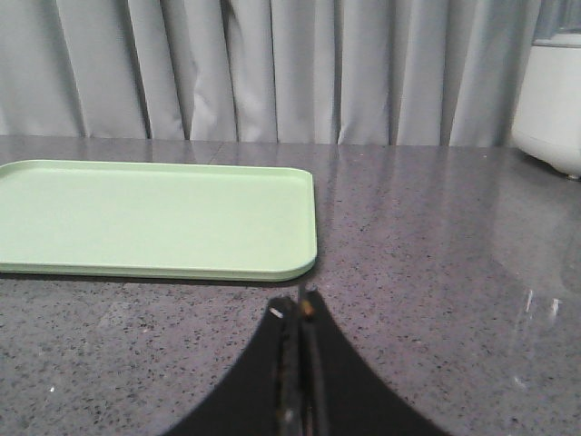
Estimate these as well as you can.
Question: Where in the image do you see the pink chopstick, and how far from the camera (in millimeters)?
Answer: Not in the image

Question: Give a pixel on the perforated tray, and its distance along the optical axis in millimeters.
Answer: Not in frame

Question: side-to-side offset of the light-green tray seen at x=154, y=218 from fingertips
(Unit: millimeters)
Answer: left 133

